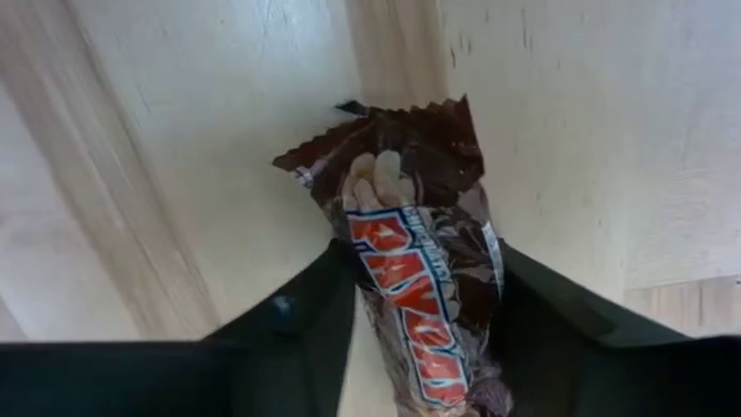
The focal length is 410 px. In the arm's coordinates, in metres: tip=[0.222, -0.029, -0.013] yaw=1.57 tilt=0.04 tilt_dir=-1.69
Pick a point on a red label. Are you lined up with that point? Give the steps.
Red label: at (420, 262)
Where the gripper would land: (427, 260)
Offset right in the picture ≈ -0.003 m
Offset up in the picture ≈ 0.014 m
Picture right, in the arm's axes = (cos(yaw), sin(yaw)) = (cos(1.57), sin(1.57)) = (0.001, 1.000)
Picture up, in the arm's axes = (-sin(yaw), cos(yaw)) = (-1.000, 0.001)
Move = offset right × picture right + offset up × picture up = -0.003 × (0.001, 1.000) + 0.014 × (-1.000, 0.001) = (-0.014, -0.003) m
Goal = tip + move = (0.222, -0.029) + (-0.014, -0.003) = (0.208, -0.032) m
Distance to move = √((-0.014)² + (-0.003)²) = 0.014 m
Lined up (within 0.02 m)? 0.014 < 0.02, so yes
